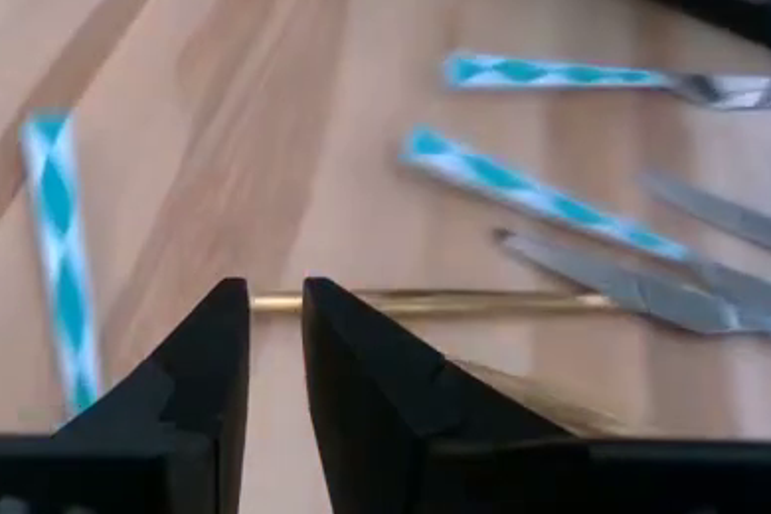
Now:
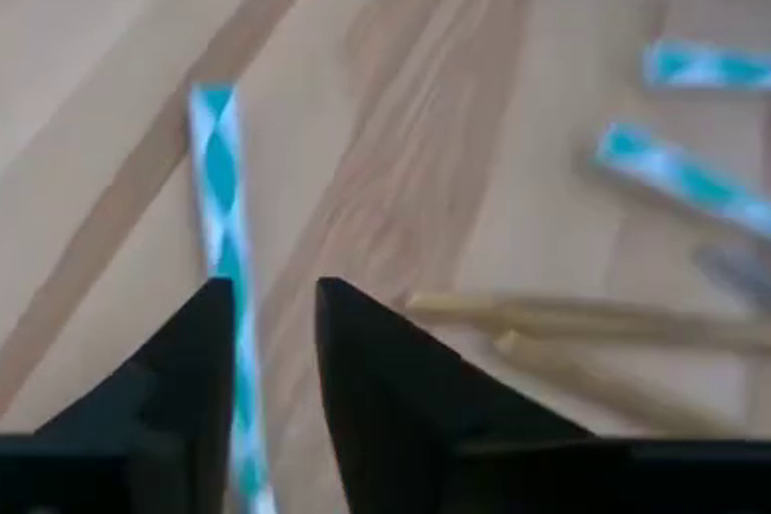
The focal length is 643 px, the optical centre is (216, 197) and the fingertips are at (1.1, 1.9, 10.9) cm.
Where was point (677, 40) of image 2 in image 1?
[470, 49]
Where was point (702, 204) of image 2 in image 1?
[497, 192]
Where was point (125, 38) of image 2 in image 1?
out of view
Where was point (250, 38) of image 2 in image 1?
[84, 66]
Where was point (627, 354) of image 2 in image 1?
[441, 333]
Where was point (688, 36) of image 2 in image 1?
[480, 45]
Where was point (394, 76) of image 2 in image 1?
[224, 93]
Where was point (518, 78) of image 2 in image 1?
[336, 88]
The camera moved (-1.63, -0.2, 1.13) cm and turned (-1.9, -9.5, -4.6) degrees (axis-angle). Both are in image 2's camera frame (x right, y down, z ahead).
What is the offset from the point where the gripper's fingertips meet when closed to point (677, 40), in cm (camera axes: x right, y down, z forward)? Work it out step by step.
In image 1: (470, 49)
Lens distortion: too large to triangulate
Estimated depth ≈ 25.4 cm
Right of the camera ≈ 18.4 cm
Down from the camera ≈ -6.3 cm
From the fingertips = (right, down, depth) − fingertips = (18.4, -6.3, 25.4) − (1.1, 1.9, 10.9) = (17.3, -8.2, 14.5) cm
If I closed now, would that point be between the fingertips? no
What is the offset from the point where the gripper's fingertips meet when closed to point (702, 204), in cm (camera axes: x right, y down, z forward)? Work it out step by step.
In image 1: (497, 192)
Lens distortion: too large to triangulate
Estimated depth ≈ 21.3 cm
Right of the camera ≈ 16.3 cm
Down from the camera ≈ 0.3 cm
From the fingertips = (right, down, depth) − fingertips = (16.3, 0.3, 21.3) − (1.1, 1.9, 10.9) = (15.2, -1.6, 10.4) cm
If I closed now, would that point be between the fingertips? no
